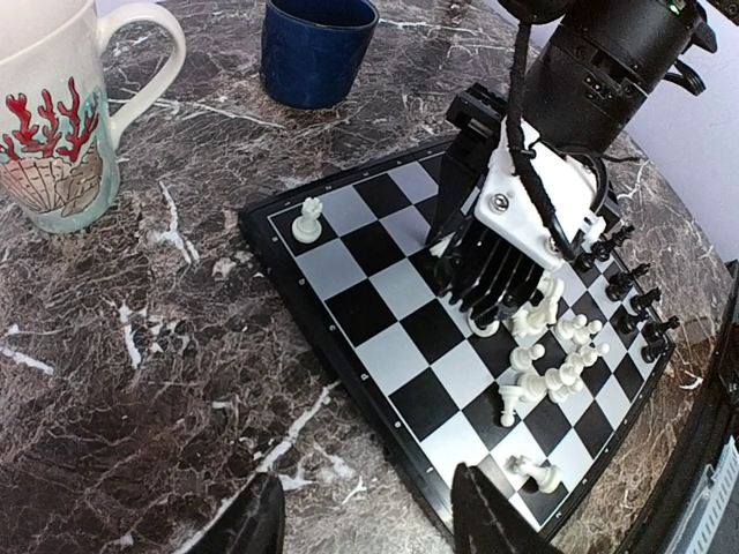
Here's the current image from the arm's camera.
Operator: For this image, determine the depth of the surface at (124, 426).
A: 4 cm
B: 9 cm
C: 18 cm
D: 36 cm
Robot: C: 18 cm
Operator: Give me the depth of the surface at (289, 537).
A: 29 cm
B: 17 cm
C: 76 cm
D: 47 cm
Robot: B: 17 cm
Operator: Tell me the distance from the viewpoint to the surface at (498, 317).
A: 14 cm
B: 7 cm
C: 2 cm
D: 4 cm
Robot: A: 14 cm
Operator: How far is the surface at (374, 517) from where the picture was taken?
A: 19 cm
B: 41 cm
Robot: A: 19 cm
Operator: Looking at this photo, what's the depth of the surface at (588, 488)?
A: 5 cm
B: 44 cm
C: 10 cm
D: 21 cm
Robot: D: 21 cm
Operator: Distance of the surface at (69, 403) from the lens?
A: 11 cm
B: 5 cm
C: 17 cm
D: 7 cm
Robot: C: 17 cm
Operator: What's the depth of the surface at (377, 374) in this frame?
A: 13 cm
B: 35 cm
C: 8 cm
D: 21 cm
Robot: D: 21 cm
